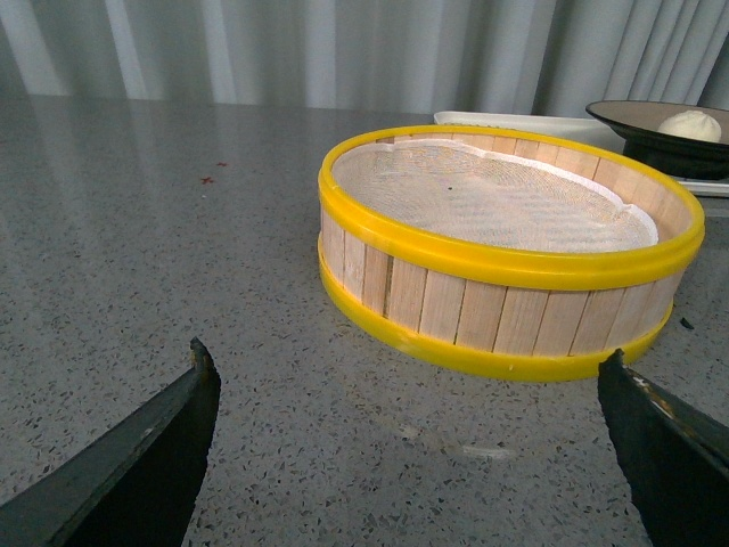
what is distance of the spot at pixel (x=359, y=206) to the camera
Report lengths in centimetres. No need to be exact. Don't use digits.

twenty-one centimetres

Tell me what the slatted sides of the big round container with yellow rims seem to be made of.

Light wood or bamboo

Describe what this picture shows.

A round, slatted wooden steamer-like container with yellow rims and a white mesh cloth inside sits on a speckled grey surface between two dark gripper fingers, with a dark pan holding a pale bun and a white tray behind it.

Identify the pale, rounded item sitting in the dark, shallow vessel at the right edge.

It looks like a steamed bun.

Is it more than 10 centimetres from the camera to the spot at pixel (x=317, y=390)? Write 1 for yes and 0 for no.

1

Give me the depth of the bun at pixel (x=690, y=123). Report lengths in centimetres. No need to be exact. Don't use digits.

forty-two centimetres

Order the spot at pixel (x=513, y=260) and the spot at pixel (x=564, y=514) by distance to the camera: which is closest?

the spot at pixel (x=564, y=514)

